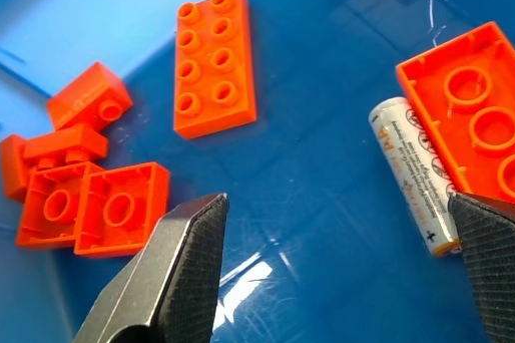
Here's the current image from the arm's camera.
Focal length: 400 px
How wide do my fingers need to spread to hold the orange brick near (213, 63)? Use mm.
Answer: 32 millimeters
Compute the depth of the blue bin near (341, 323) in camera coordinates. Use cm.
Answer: 12.0 centimeters
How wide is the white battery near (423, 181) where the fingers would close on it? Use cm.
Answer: 1.4 centimeters
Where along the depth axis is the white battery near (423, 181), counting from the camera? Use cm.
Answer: 11.6 centimeters
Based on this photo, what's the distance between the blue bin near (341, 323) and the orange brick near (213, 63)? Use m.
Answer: 0.107 meters
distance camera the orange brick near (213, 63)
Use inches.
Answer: 6.2 inches
